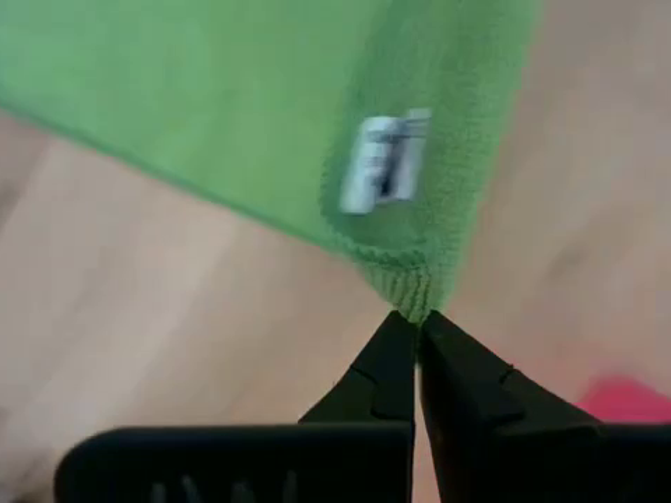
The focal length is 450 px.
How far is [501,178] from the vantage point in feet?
0.692

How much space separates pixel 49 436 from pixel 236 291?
12.4 cm

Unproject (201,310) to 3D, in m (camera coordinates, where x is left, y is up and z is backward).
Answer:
(0.065, -0.029, -0.227)

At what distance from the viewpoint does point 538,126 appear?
8.16 inches

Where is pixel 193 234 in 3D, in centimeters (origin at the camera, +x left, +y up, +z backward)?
(6.8, 0.8, -22.3)

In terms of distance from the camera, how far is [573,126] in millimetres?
206

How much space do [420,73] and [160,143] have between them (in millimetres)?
124

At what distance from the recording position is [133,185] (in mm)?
221

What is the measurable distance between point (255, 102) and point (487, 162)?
4.40 inches

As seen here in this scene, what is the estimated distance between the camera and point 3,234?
0.746 ft

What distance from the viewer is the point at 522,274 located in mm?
216

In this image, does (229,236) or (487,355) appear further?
(229,236)

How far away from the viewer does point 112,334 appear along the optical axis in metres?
0.231

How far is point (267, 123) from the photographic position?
21.2 cm

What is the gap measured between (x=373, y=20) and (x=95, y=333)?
0.657 ft

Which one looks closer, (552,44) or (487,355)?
(487,355)

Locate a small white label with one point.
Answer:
(386, 161)
